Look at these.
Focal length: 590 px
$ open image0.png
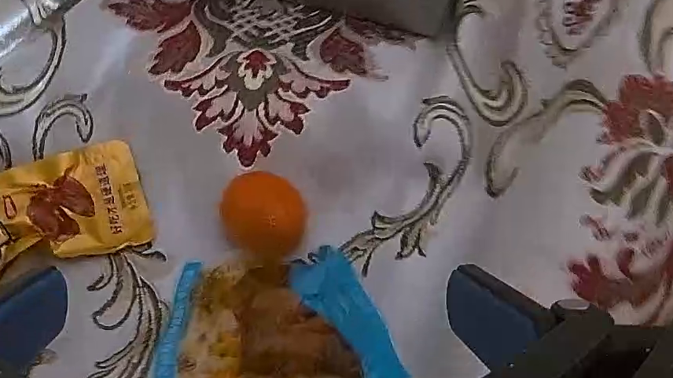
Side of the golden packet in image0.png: left.
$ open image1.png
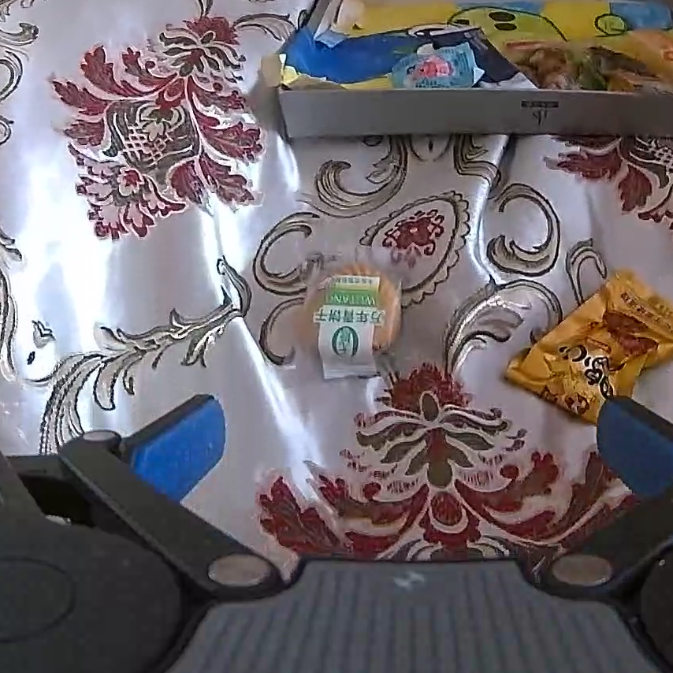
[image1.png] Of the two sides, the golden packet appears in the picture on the right.
